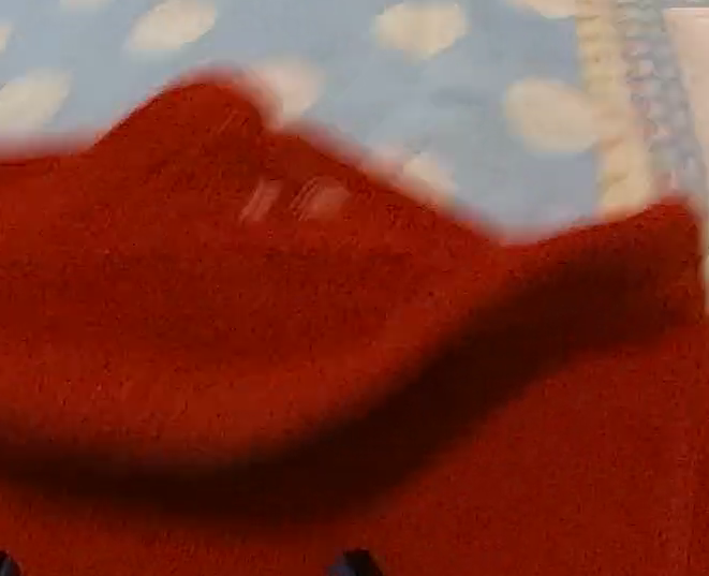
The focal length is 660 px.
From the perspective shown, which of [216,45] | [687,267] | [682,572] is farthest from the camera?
[216,45]

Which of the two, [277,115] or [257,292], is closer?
[257,292]

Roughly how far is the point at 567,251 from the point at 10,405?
0.123m

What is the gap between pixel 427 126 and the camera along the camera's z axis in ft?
0.621

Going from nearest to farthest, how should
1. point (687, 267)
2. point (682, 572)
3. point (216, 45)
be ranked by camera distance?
point (682, 572)
point (687, 267)
point (216, 45)

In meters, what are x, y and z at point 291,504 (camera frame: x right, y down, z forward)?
(-0.011, 0.041, 0.122)

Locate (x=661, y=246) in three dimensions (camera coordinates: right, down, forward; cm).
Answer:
(7.7, -1.3, 15.2)

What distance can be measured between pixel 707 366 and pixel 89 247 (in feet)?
0.502

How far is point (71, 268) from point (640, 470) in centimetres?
13.6

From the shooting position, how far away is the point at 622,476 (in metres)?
0.130

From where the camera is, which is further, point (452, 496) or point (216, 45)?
point (216, 45)

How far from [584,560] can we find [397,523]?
0.131 feet

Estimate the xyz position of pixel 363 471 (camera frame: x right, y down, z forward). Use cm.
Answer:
(0.2, 3.5, 12.7)

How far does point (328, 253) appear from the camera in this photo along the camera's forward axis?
15.1 cm

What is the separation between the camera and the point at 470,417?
0.443 feet

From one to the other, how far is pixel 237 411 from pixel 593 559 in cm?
7.8

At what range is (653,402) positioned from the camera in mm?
141

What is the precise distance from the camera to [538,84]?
203 millimetres

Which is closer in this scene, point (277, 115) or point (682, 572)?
point (682, 572)

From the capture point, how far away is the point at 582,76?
0.208 meters

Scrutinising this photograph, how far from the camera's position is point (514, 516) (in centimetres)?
12.5

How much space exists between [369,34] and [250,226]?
9.8cm

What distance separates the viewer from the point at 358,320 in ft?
0.467
